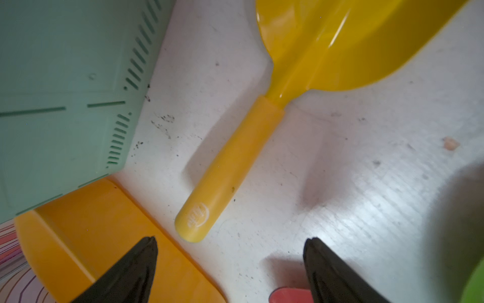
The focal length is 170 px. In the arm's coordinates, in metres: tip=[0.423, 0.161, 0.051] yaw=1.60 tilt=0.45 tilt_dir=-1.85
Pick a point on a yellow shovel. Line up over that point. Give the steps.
Yellow shovel: pixel (336, 44)
Spot straight below the gripper: (257, 206)
Gap right in the image ≈ 0.036 m
Gap up in the image ≈ 0.097 m
Image right, in the arm's axes = (cos(yaw), sin(yaw)) = (cos(1.60), sin(1.60)) = (-0.029, 1.000)
Image up, in the arm's axes = (-sin(yaw), cos(yaw)) = (-1.000, -0.029)
Move = gap right × image right + gap up × image up = 0.036 × (-0.029, 1.000) + 0.097 × (-1.000, -0.029) = (-0.098, 0.033) m
Goal = tip + move = (0.423, 0.161) + (-0.098, 0.033) = (0.325, 0.194) m
Distance to move = √((-0.098)² + 0.033²) = 0.103 m
Lined up already (within 0.02 m)? 0.103 ≥ 0.02, so no
